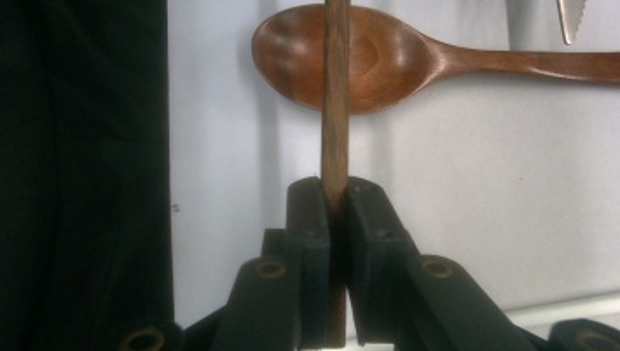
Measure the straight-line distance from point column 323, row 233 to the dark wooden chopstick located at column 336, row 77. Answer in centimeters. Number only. 4
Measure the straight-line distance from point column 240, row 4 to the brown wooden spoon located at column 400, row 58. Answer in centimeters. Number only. 7
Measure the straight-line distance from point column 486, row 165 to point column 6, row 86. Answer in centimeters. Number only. 21
